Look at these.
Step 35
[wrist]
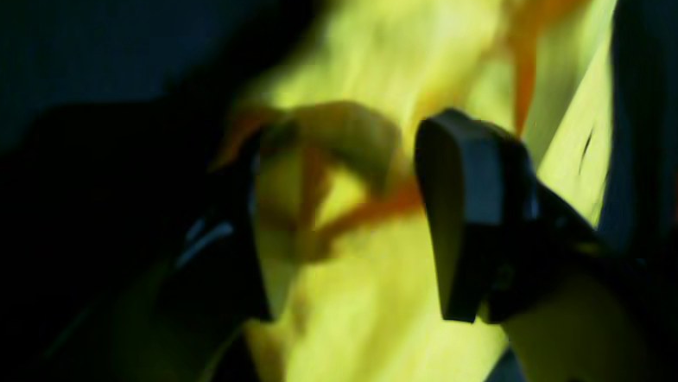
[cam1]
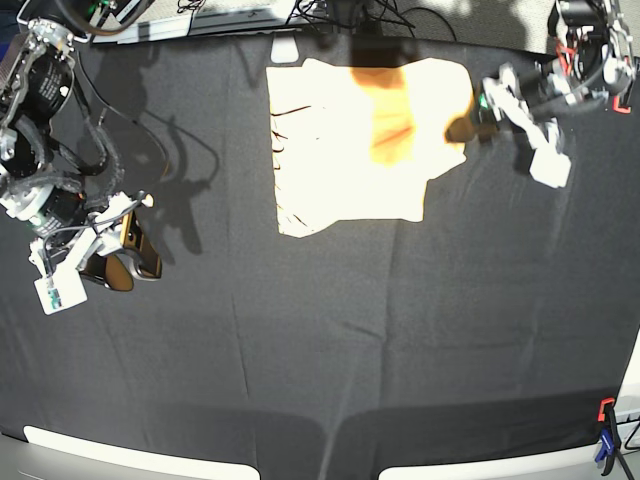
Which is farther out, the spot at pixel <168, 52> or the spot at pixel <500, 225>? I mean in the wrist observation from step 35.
The spot at pixel <168, 52>, by depth.
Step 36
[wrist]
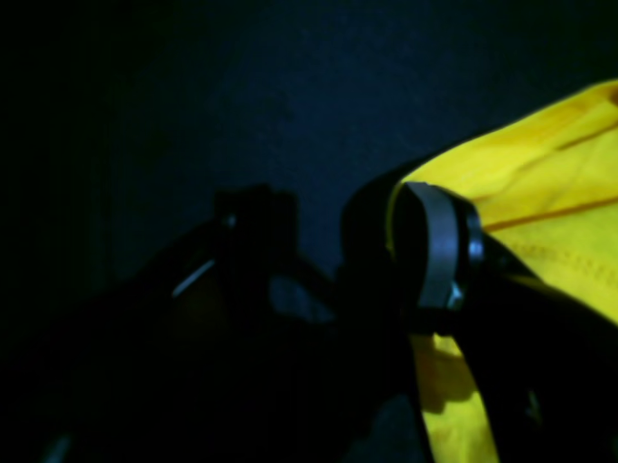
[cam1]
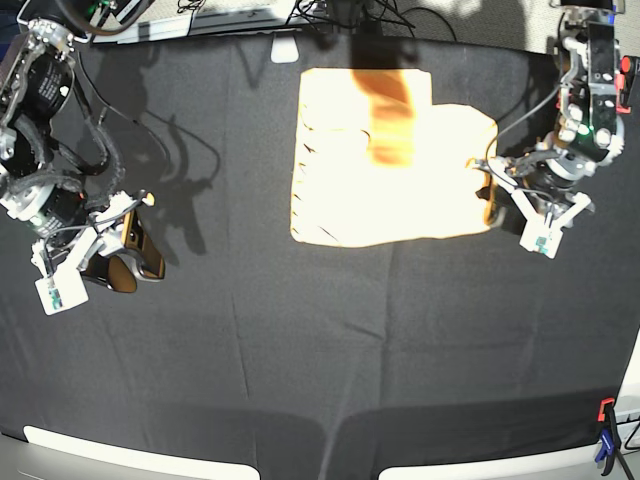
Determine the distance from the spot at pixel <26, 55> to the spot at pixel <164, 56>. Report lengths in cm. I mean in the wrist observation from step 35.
About 3.4cm.
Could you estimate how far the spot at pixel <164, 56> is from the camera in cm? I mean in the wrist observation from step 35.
Its depth is about 14.3cm.
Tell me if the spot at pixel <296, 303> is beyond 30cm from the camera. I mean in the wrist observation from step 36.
nope
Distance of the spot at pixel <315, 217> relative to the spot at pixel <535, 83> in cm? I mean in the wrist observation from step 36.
Somewhere around 12.5cm.
